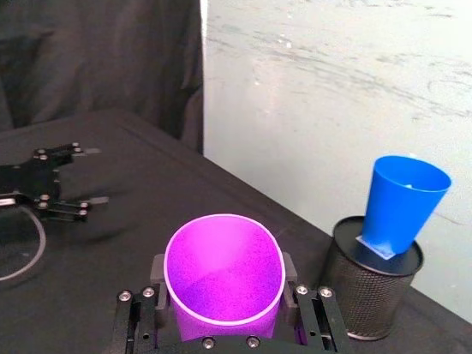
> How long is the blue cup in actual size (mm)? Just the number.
98
